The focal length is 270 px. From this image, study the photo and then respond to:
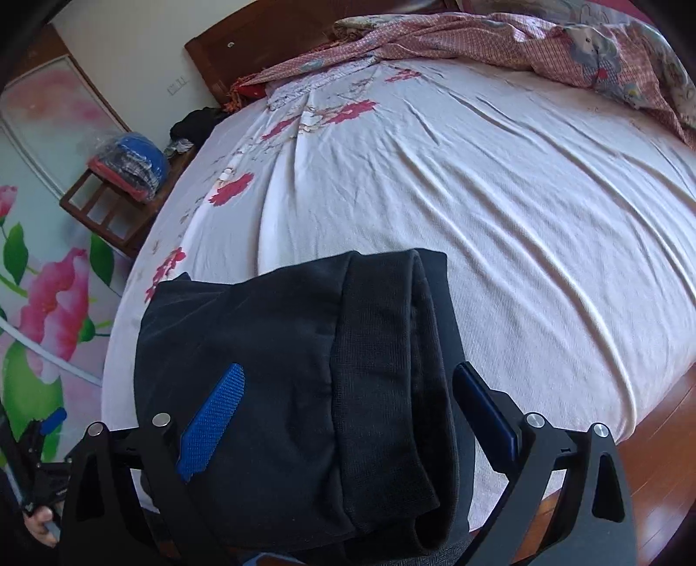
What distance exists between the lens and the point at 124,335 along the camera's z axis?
36.6cm

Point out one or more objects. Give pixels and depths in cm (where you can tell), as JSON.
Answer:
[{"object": "black pants", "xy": [305, 391]}, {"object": "flowered wardrobe door", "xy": [47, 295]}, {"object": "bed", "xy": [521, 217], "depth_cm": 19.8}, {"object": "wooden chair", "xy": [113, 204]}, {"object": "crumpled pink checked quilt", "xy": [521, 48]}]

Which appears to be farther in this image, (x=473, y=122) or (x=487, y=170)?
(x=473, y=122)

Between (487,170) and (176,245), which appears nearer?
(487,170)

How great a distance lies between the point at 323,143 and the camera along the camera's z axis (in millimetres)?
402

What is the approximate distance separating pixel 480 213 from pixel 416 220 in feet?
0.203

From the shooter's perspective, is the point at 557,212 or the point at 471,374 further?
the point at 557,212

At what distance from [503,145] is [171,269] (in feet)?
1.704

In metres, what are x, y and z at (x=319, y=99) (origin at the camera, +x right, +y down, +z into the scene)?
(-0.078, -0.524, 0.599)

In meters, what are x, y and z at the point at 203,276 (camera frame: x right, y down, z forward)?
(-0.197, -0.018, 0.328)

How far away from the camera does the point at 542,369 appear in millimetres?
140

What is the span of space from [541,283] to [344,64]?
3.470ft

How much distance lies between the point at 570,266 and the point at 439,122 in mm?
279

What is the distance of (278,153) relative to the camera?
0.458 meters

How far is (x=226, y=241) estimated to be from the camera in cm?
35.0

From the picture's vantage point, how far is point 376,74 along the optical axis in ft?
1.904

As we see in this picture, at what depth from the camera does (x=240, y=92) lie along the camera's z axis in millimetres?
1006

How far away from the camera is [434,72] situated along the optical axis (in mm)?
451
